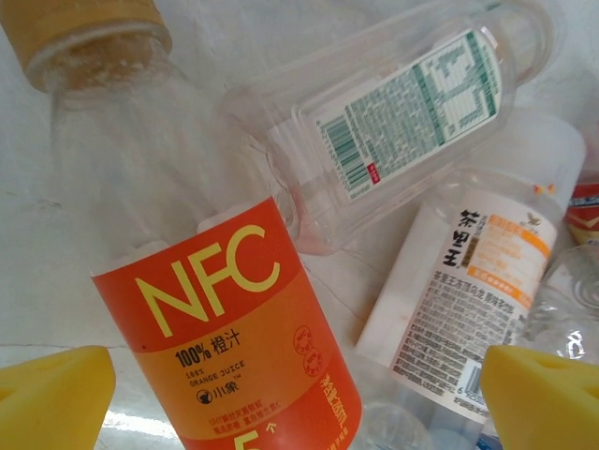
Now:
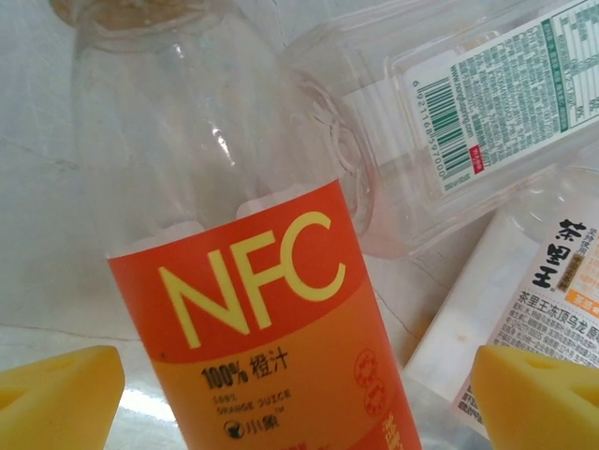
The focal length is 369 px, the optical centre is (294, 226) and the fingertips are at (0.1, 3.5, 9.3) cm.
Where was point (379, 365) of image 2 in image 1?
[314, 337]
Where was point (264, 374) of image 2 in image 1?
[223, 350]
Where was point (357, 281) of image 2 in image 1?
[291, 274]
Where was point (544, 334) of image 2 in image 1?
[453, 303]
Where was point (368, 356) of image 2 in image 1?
[304, 331]
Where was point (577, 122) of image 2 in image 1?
[451, 137]
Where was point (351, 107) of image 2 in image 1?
[273, 143]
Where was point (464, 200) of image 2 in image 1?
[367, 205]
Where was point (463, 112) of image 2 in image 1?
[358, 139]
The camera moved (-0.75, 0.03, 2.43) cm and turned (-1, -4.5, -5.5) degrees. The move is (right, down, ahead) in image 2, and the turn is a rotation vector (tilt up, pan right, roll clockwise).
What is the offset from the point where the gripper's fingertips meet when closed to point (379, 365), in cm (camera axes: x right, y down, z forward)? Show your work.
Match in image 1: (314, 337)
Lens distortion: small
Without the rotation = (314, 337) rotated by (1, 4.5, 5.5) degrees = (333, 333)
Shift in x = 333 - 379 = -46 px
Pixels from centre = 333 - 294 = 39 px
Depth = (focal length · move right - pixels from centre · move ahead) / shift = (369 · (-0.75) - 39 · 2.43) / (-46) = (-276.75 - 94.77) / (-46) = -371.52 / (-46) = 8.1 cm
Right of the camera = (x - centre x) · depth / focal length = (379 - 294) · 8.1 / 369 = 1.9 cm
Down from the camera = (y - centre y) · depth / focal length = (365 - 226) · 8.1 / 369 = 3.1 cm
Offset = (right, down, depth) - fingertips = (1.9, 3.1, 8.1) - (0.1, 3.5, 9.3) = (1.8, -0.4, -1.2) cm
Is that point where the fingertips would close? yes
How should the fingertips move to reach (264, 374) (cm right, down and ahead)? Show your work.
Match in image 1: (223, 350)
Lens distortion: small
Without the rotation = (223, 350) rotated by (1, 4.5, 5.5) degrees = (242, 335)
Shift in y = 335 - 374 = -39 px
Pixels from centre = 335 - 226 = 109 px
Depth = (focal length · move down - pixels from centre · move ahead) / shift = (369 · 0.03 - 109 · 2.43) / (-39) = (11.07 - 264.87) / (-39) = -253.8 / (-39) = 6.5 cm
Right of the camera = (x - centre x) · depth / focal length = (264 - 294) · 6.5 / 369 = -0.5 cm
Down from the camera = (y - centre y) · depth / focal length = (374 - 226) · 6.5 / 369 = 2.6 cm
Offset = (right, down, depth) - fingertips = (-0.5, 2.6, 6.5) - (0.1, 3.5, 9.3) = (-0.6, -0.9, -2.8) cm
Is that point where the fingertips would close? no
